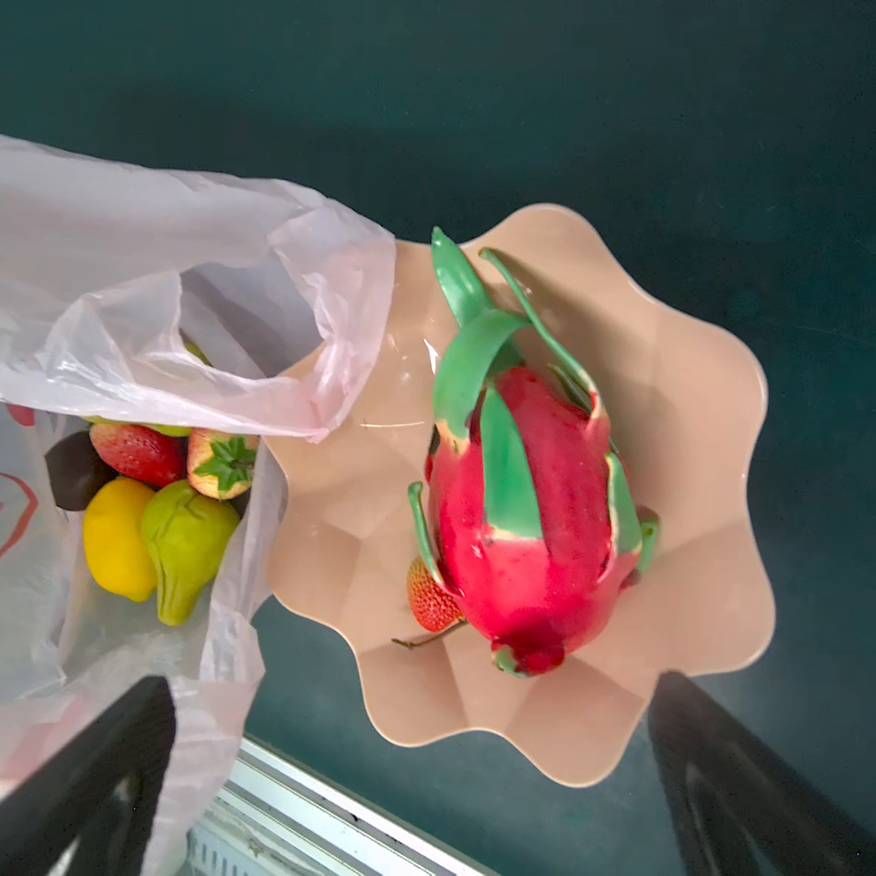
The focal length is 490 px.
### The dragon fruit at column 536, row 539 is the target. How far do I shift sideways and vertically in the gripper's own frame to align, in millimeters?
The sideways and vertical offset from the gripper's axis to the dragon fruit at column 536, row 539 is 50 mm to the right and 23 mm down.

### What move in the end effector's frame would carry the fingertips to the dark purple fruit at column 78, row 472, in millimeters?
Shift 239 mm to the left, 109 mm down and 258 mm forward.

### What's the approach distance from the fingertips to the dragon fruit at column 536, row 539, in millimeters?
Looks like 75 mm.

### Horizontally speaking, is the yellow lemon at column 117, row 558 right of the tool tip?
nope

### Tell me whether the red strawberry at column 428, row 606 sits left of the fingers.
nope

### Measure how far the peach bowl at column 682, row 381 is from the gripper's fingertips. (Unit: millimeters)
Around 168 mm to the peach bowl at column 682, row 381.

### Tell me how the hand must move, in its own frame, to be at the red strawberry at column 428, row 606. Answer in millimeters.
In the end effector's own frame, reaching the red strawberry at column 428, row 606 takes a move of 19 mm to the right, 113 mm down and 133 mm forward.

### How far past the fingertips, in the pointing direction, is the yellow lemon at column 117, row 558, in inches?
8.7 in.

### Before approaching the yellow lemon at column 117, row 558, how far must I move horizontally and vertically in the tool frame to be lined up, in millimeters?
The in-plane displacement from the gripper axis to the yellow lemon at column 117, row 558 amounts to 203 mm to the left and 156 mm down.

